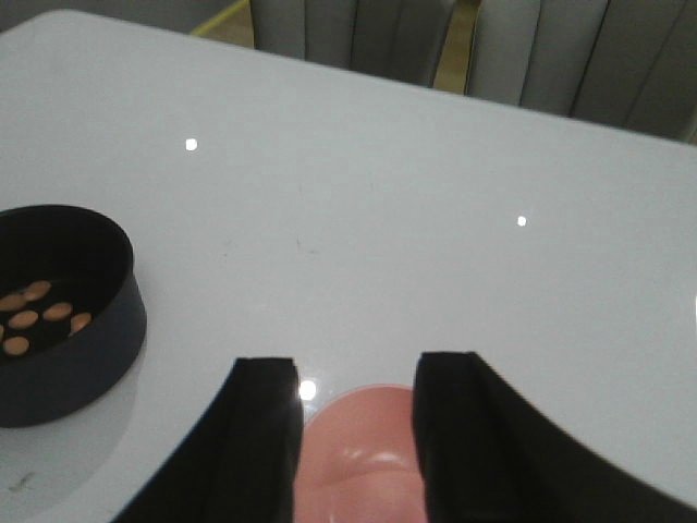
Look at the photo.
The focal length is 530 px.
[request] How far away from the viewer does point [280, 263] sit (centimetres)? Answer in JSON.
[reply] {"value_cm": 56.3}
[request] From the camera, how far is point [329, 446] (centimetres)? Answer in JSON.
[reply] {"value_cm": 40.6}
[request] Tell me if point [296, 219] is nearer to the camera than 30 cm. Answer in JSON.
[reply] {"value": false}
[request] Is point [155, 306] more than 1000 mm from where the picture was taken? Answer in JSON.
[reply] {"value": false}
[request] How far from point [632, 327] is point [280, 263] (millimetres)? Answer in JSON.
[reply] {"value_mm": 350}
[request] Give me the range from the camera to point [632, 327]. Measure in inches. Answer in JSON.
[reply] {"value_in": 20.3}
